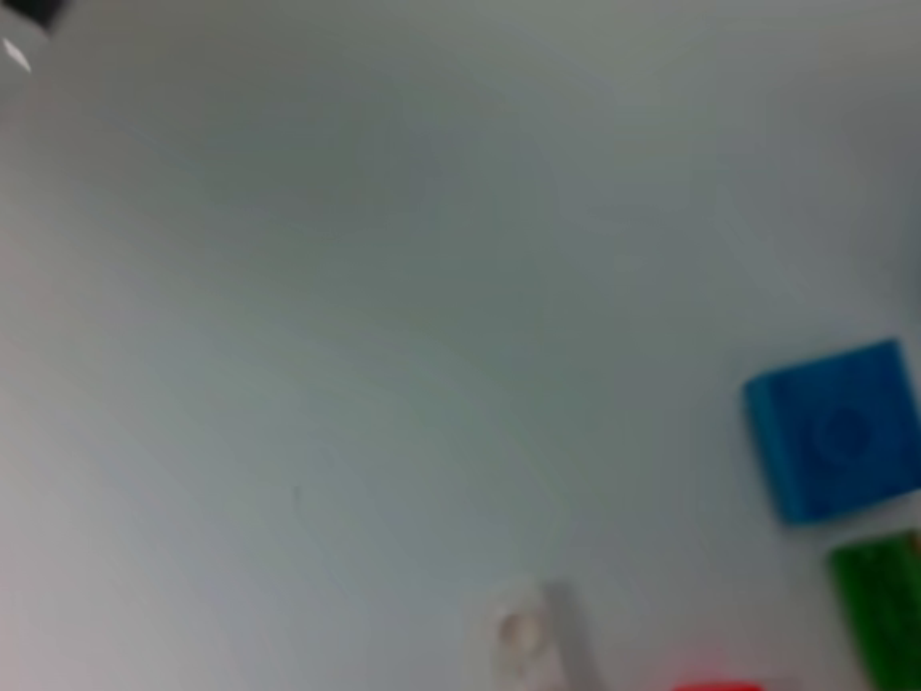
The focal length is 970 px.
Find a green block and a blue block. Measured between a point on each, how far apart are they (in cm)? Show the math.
Green block: pixel (877, 571), depth ≈ 19.7 cm
Blue block: pixel (837, 427), depth ≈ 19.9 cm
Offset across the image ≈ 3.0 cm
Depth offset = 19.9 - 19.7 = 0.2 cm
Distance = √(offset across the image² + depth offset²) = √(3.0² + 0.2²) = 3.0 cm
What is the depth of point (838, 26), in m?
0.22
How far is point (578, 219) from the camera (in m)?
0.21
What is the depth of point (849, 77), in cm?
22.0
